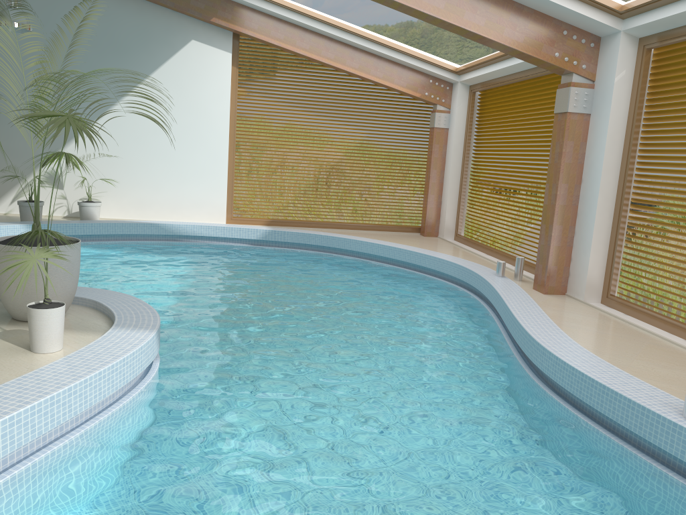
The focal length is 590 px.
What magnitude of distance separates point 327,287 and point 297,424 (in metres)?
4.19

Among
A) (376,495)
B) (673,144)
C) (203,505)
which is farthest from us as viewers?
(673,144)

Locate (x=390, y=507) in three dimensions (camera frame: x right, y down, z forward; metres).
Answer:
(0.25, 1.29, 3.06)

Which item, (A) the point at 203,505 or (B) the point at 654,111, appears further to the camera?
(B) the point at 654,111

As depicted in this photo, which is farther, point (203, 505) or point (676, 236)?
point (676, 236)

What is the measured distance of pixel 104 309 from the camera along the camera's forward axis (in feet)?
17.1

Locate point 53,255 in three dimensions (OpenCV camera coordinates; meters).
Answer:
(-1.93, -0.01, 3.96)

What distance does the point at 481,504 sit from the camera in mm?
3145

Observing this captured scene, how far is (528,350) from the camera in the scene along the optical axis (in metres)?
5.23

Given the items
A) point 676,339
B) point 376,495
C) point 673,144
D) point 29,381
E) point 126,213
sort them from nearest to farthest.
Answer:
point 376,495, point 29,381, point 676,339, point 673,144, point 126,213

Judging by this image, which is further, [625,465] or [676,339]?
[676,339]

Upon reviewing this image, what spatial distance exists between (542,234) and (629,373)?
304 centimetres

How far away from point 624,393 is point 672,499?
765 millimetres

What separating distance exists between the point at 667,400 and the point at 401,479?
1900 mm

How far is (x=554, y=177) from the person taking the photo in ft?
23.6

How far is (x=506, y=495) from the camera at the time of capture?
325 centimetres

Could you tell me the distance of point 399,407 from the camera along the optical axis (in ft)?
14.1

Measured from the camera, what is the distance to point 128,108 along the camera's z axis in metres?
11.1

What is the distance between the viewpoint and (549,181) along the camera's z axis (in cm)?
730

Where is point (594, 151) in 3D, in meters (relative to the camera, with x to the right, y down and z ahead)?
(2.92, -1.23, 6.90)

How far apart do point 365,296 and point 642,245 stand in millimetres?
3309

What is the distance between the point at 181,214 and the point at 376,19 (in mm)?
9833

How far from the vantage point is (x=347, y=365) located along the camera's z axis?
509 centimetres
